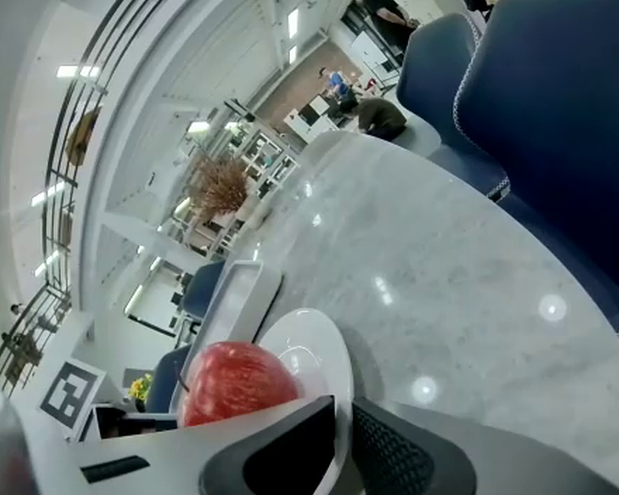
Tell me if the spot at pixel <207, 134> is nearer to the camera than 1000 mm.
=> no
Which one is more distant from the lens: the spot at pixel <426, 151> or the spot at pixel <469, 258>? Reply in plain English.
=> Measured from the camera, the farther of the spot at pixel <426, 151> and the spot at pixel <469, 258> is the spot at pixel <426, 151>.
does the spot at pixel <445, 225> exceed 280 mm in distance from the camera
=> no
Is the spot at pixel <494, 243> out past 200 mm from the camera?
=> no
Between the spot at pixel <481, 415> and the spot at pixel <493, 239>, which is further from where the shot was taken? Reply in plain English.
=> Between the spot at pixel <481, 415> and the spot at pixel <493, 239>, the one that lies farther from the camera is the spot at pixel <493, 239>.
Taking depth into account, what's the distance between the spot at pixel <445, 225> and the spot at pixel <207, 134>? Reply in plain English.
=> From the spot at pixel <445, 225> to the spot at pixel <207, 134> it is 2835 mm.
